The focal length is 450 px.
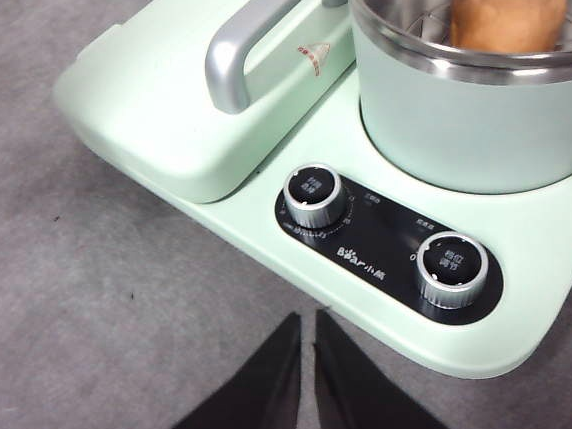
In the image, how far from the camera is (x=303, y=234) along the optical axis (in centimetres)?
25.8

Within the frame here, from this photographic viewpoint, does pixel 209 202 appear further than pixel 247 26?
Yes

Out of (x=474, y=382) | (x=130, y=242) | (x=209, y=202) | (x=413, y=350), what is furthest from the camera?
(x=130, y=242)

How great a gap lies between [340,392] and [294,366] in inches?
0.81

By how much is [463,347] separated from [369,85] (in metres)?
0.14

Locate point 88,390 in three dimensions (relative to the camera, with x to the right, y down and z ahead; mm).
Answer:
(-126, 113, 295)

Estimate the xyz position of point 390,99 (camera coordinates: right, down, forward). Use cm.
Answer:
(5.4, -5.9, 23.0)

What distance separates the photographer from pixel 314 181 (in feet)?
0.83

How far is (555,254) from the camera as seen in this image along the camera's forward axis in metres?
0.22

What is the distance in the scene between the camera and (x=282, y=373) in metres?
0.09

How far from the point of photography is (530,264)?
0.22 m

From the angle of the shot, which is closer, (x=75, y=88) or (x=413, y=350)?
(x=413, y=350)

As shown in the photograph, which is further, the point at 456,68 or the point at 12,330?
the point at 12,330

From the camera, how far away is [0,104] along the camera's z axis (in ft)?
1.58

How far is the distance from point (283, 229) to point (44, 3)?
513 millimetres

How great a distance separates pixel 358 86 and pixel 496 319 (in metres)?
0.18

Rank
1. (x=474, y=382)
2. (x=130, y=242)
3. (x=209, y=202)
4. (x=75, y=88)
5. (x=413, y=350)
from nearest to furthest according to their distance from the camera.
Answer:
(x=413, y=350)
(x=474, y=382)
(x=209, y=202)
(x=75, y=88)
(x=130, y=242)

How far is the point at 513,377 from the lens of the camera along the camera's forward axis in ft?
0.81

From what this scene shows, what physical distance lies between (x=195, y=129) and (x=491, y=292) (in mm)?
189

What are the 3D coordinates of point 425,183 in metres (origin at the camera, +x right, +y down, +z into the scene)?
(0.082, -0.018, 0.261)

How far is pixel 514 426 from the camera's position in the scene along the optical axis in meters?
0.23

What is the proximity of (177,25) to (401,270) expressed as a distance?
0.802 ft

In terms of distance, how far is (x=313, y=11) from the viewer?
0.30 m
